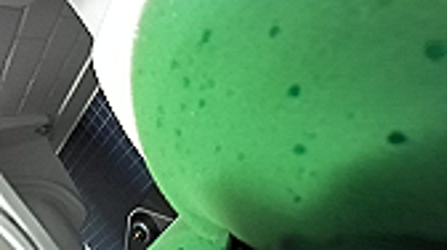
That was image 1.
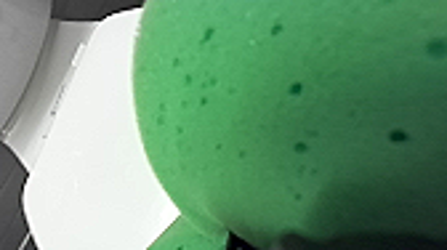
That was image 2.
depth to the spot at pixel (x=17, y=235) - 75.7 centimeters.
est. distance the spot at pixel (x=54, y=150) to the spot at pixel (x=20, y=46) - 17.2 centimeters.
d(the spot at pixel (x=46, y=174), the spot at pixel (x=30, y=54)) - 19.1 centimeters.
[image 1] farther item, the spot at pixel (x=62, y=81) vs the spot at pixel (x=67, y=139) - The spot at pixel (x=67, y=139).
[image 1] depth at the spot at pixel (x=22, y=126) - 79.4 centimeters.
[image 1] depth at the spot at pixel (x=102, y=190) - 112.4 centimeters.
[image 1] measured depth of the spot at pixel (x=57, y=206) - 79.7 centimeters.
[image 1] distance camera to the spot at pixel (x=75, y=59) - 76.1 centimeters.
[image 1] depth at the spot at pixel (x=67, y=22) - 63.2 centimeters.
